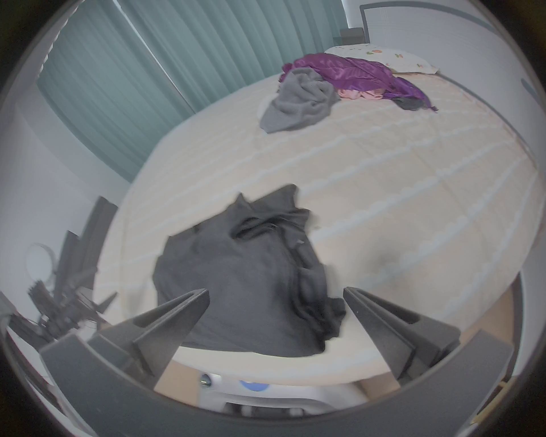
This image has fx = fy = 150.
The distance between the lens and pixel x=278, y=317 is 5 in.
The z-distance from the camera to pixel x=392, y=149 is 8 in.
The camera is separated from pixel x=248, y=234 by 8 in.
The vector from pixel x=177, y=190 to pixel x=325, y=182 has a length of 16 in.
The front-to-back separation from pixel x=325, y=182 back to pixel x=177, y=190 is 7 in.
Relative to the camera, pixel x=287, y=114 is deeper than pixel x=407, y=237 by 6 in.
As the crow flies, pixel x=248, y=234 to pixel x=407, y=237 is 8 in.
